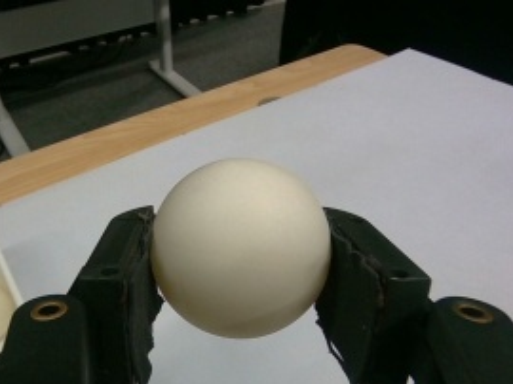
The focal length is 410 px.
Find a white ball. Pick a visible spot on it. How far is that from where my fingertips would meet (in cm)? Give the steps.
Where the fingertips would meet: pixel (232, 255), depth ≈ 11.4 cm
White ball: pixel (240, 253), depth ≈ 8.3 cm
Forward = object depth − fingertip depth = 8.3 − 11.4 = -3.1 cm
Right of the fingertips ≈ -0.1 cm
Down from the fingertips ≈ -0.2 cm
Total distance = √(forward² + right² + down²) = √((-3.1)² + (-0.1)² + (-0.2)²) = 3.1 cm
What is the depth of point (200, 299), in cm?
8.6
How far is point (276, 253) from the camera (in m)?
0.083
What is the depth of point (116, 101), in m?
1.740
